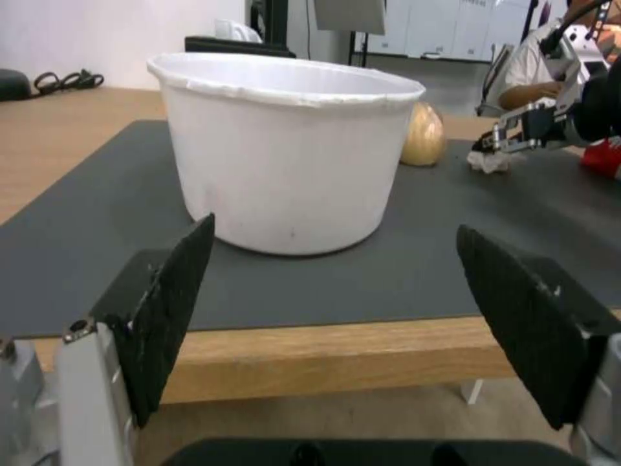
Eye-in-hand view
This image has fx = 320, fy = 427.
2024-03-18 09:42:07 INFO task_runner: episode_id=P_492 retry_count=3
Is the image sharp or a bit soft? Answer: The image is a bit soft, with little fine detail in the background.
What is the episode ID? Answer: P_492
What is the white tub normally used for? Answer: It is normally used for holding or carrying things.
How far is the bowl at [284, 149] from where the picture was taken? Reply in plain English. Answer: 20.3 centimeters, roughly.
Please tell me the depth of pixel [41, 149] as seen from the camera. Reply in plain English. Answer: Pixel [41, 149] sits about 38.4 centimeters away.
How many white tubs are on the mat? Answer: One
